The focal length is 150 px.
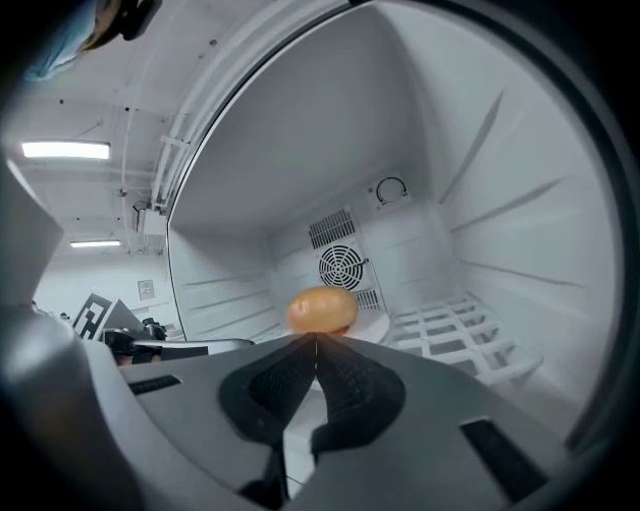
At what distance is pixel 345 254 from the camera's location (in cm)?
25.8

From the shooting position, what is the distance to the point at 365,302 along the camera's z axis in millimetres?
247

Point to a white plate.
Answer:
[374,322]

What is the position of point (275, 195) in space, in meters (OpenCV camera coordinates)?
(-0.070, -0.095, 0.231)

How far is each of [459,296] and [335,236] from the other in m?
0.213

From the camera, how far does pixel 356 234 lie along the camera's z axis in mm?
252

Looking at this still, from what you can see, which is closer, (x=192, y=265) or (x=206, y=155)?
(x=206, y=155)

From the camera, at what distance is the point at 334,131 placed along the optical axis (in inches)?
5.51

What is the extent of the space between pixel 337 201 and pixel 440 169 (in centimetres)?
17.0

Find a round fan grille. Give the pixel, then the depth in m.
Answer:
(339, 266), 0.262 m

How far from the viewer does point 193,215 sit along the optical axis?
198 mm

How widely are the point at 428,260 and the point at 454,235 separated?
53 millimetres

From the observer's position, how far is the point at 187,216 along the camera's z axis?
194 mm

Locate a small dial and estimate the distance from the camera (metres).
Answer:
(389, 191), 0.220 metres

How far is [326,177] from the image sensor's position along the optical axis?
219 millimetres

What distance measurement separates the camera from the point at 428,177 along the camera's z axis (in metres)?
0.163

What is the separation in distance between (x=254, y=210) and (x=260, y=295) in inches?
6.94

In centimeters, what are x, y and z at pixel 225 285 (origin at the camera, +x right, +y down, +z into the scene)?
(-17.3, 5.5, 25.5)

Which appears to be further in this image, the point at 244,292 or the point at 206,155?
the point at 244,292

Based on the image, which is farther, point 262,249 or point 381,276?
point 262,249
